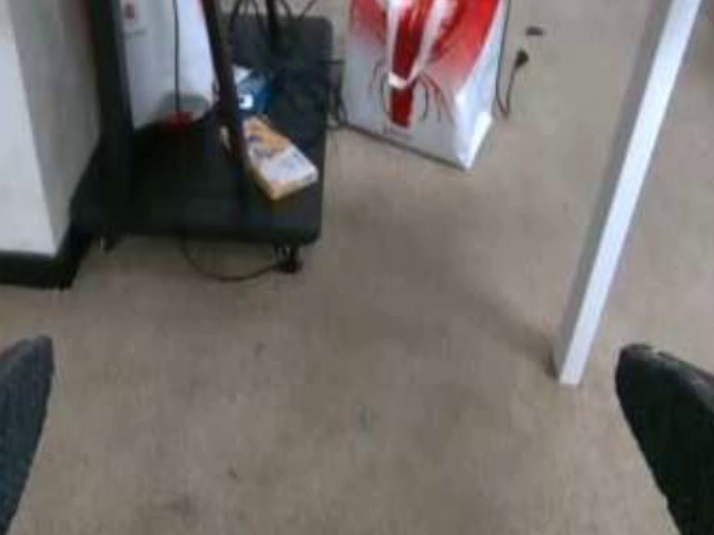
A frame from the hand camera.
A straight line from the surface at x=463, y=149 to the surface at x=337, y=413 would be 59.9 centimetres long.
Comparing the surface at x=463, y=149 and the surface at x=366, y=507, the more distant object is the surface at x=463, y=149.
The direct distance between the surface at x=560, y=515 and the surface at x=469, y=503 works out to 11.0 centimetres.
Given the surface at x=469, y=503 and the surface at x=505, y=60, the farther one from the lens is the surface at x=505, y=60.
